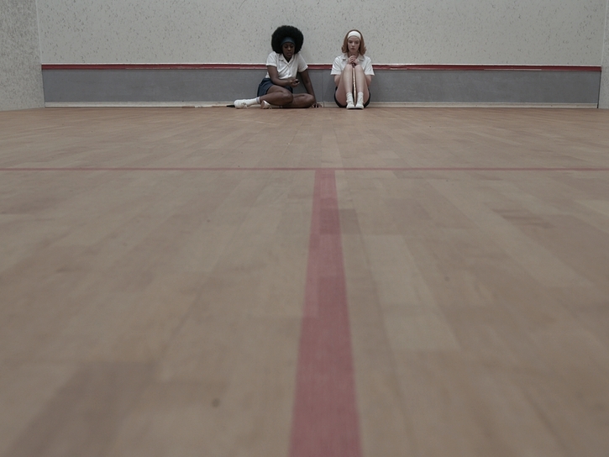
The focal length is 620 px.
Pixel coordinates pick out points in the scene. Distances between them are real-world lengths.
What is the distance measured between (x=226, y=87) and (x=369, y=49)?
126 cm

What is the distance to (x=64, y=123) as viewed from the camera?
333cm

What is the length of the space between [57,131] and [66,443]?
2682 mm

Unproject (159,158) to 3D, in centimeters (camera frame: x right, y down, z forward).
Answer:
(-42, -20, 181)

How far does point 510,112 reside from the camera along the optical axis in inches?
179

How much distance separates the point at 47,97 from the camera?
5.48m

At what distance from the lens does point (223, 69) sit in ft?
17.4

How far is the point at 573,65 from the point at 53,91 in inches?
178

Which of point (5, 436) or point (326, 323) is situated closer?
point (5, 436)

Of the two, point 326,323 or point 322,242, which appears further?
point 322,242

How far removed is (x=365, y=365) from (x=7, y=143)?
2.14m

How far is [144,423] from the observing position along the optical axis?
39 cm

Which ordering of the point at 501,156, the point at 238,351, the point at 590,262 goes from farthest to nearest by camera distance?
1. the point at 501,156
2. the point at 590,262
3. the point at 238,351

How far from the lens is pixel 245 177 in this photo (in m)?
1.43

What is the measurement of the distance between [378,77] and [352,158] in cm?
374

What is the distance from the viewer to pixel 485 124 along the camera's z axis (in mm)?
3244

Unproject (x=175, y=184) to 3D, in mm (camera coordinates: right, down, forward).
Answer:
(-275, -94, 1334)

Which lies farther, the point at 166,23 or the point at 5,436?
the point at 166,23

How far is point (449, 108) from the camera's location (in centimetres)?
514

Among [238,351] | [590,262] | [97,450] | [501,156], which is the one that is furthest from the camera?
[501,156]

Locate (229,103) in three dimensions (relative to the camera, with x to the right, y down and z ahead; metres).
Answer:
(-0.64, -1.07, 5.35)

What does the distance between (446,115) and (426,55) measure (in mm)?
1339

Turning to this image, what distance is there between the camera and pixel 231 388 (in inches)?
17.3
